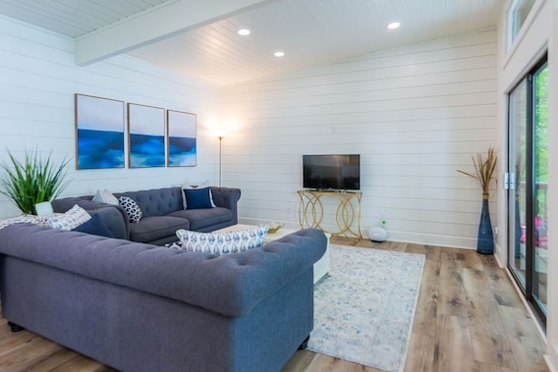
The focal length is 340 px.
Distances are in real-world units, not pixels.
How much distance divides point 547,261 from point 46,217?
11.9 feet

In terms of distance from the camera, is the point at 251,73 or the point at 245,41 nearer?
the point at 245,41

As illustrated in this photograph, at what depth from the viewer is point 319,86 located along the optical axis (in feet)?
19.0

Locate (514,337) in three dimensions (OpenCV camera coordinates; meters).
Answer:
(1.67, 1.07, 2.42)

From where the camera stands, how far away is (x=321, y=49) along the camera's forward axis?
5049 millimetres

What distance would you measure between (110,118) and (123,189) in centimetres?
99

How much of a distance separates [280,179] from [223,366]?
481 centimetres

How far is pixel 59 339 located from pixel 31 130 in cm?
258

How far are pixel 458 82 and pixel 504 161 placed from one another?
1398 mm

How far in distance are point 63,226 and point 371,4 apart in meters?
3.64

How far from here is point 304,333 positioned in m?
2.17

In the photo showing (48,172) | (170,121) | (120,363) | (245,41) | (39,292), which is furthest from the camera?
(170,121)

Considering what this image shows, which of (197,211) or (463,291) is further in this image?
(197,211)

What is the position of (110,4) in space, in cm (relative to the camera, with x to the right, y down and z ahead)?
(-159, -172, 328)

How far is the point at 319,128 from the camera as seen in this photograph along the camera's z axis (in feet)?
19.0

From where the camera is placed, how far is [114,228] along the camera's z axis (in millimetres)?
3358

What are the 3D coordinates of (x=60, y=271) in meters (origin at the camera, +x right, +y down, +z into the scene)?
(-1.32, 0.51, 2.05)

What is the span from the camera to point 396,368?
2045 mm

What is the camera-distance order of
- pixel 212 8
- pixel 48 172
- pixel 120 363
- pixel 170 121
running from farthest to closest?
pixel 170 121 → pixel 48 172 → pixel 212 8 → pixel 120 363

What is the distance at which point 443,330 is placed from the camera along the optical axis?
252cm

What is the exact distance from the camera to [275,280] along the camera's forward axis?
1.60 meters

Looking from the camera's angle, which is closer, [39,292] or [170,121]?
[39,292]

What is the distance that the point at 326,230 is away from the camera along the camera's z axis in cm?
584
